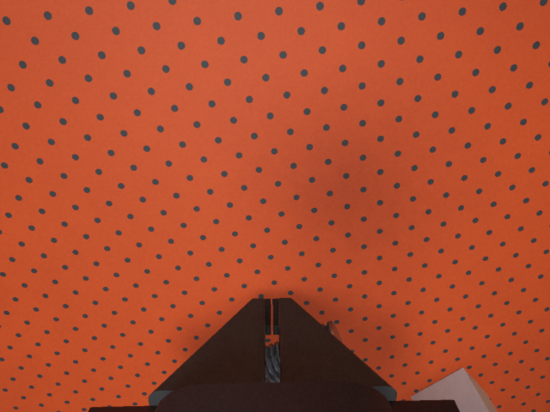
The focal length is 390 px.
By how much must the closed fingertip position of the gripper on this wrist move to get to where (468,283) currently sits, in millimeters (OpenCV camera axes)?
(81, -4, 15)

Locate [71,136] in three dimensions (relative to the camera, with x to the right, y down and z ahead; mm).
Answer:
(-67, -23, 128)

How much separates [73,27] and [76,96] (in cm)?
2.0

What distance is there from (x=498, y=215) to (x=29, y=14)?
16.9 cm

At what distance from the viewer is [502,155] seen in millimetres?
137

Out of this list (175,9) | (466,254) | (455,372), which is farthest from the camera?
(455,372)

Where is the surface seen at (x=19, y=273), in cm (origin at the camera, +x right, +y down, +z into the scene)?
(-9.8, 2.6, 15.0)

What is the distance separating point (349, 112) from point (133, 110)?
7.0 cm

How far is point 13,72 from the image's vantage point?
0.119 m

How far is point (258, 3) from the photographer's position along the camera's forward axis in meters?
0.114

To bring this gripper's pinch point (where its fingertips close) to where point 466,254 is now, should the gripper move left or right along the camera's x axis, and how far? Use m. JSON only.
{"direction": "right", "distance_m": 0.077}

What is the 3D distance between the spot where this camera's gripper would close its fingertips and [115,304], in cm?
6.5

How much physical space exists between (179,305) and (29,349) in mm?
69

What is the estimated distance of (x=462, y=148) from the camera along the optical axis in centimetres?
13.5

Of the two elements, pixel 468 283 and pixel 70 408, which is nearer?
pixel 468 283

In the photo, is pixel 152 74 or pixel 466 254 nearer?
pixel 152 74

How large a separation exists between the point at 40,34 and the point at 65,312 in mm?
105

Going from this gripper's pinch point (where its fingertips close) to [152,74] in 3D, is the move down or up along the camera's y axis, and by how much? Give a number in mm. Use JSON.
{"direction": "up", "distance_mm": 77}

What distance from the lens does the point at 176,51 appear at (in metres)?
0.119

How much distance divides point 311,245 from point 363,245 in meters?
0.020

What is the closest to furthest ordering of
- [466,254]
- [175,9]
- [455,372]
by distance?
[175,9] < [466,254] < [455,372]

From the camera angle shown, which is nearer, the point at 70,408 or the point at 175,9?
the point at 175,9

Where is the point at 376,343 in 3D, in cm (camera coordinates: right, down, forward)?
(4.5, 6.1, 17.3)

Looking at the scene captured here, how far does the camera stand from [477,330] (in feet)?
0.565

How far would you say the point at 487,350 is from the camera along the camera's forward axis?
17.8cm

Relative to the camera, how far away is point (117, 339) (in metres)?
0.167

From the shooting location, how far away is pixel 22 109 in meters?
0.124
